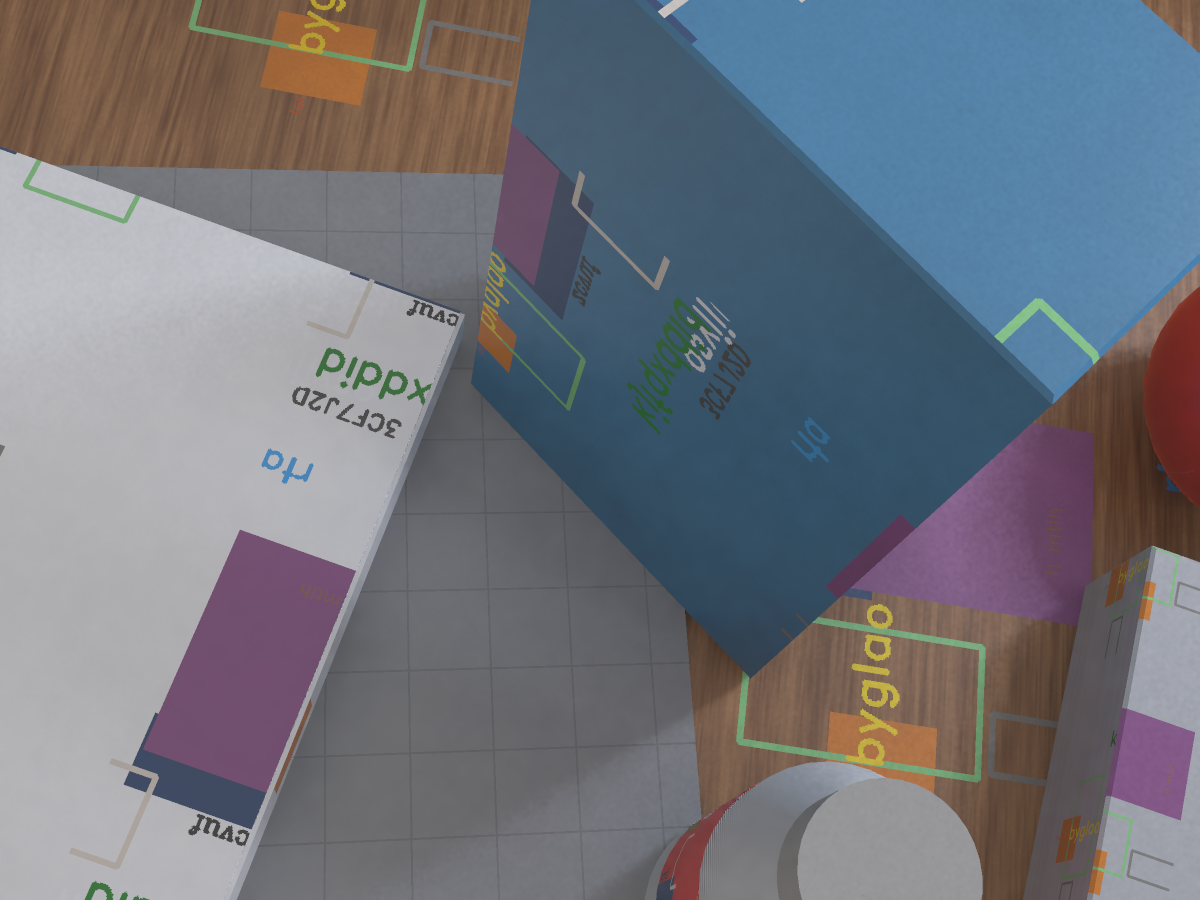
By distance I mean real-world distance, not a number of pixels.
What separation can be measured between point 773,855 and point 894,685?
112mm

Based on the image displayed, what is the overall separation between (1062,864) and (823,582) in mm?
97

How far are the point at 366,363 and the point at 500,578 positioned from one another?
0.058m

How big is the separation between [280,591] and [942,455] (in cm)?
16.1

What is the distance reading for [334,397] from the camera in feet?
1.129

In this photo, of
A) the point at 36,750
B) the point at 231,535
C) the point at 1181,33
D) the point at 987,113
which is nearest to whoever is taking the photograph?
the point at 987,113

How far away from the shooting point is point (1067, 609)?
0.369 meters

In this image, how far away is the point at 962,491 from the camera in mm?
377

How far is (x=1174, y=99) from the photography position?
8.40 inches

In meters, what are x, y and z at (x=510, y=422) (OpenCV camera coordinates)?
(-0.021, -0.007, 0.361)

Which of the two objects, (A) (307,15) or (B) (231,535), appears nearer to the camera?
(B) (231,535)

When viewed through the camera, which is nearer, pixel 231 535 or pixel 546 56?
pixel 546 56

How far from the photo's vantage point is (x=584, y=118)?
23.9cm

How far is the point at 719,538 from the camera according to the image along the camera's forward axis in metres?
0.309

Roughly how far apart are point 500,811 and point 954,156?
187 millimetres

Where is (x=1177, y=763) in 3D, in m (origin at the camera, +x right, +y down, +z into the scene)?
(0.122, 0.066, 0.322)

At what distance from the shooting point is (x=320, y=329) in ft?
1.146

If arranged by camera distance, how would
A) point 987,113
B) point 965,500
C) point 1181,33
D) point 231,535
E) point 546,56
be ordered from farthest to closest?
1. point 1181,33
2. point 965,500
3. point 231,535
4. point 546,56
5. point 987,113

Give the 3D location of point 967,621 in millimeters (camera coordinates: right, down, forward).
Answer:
(88, 41, 365)

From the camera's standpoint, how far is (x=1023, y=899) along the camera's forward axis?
342 millimetres

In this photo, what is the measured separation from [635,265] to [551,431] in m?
0.091

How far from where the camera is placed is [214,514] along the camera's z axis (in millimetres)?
331
